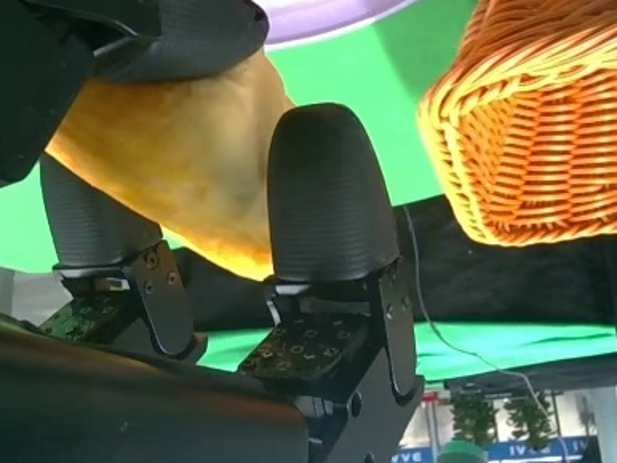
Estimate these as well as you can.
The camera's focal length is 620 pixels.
**Question:** How much distance separates the camera from the surface at (581,352)? Measure in inches.
**Answer:** 34.7 inches

**Question:** How much distance separates the camera from the surface at (558,59)? Measure in inches.
**Answer:** 7.4 inches

**Question:** How much distance separates the camera from the surface at (493,185)? Measure in inches.
**Answer:** 13.1 inches

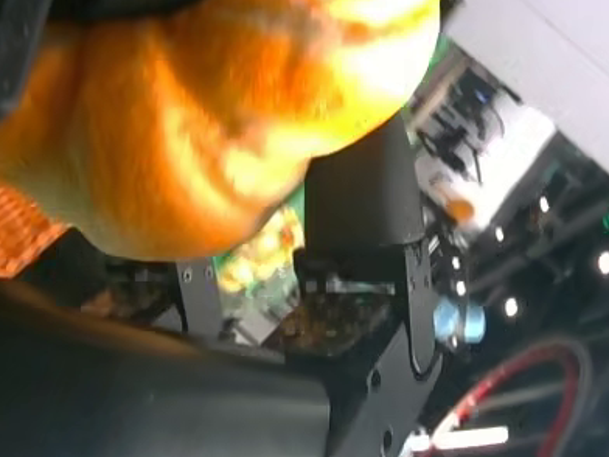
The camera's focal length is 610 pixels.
**Question:** How much distance separates the camera from the bread located at (238,62)? Measure in inches.
**Answer:** 3.3 inches

**Question:** How much distance separates the camera from the surface at (594,136)? Measure in inches.
**Answer:** 104.8 inches

**Question:** How much distance separates the camera from the surface at (497,437)? Measure in inches.
**Answer:** 206.8 inches

